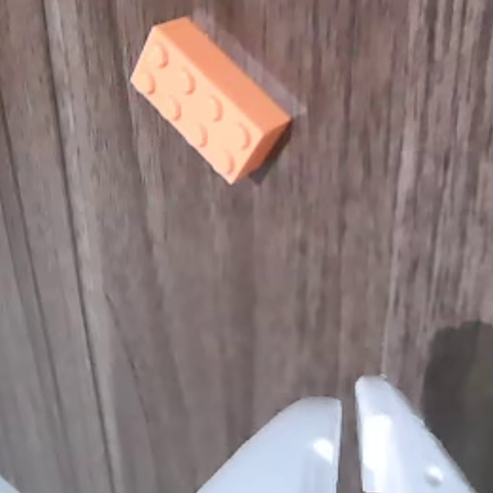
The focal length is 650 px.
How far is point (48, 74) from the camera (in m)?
0.190
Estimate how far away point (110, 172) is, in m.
0.188
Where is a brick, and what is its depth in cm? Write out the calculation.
Pixel: (212, 101)
Endpoints: (176, 128), (238, 65)
Apparent size = √((238 − 176)² + (128 − 65)²) = 88 px
True size ≈ 2.0 cm
Depth = focal length × true size / apparent size = 650 × 2.0 / 88 = 14.8 cm
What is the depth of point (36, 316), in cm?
24.7
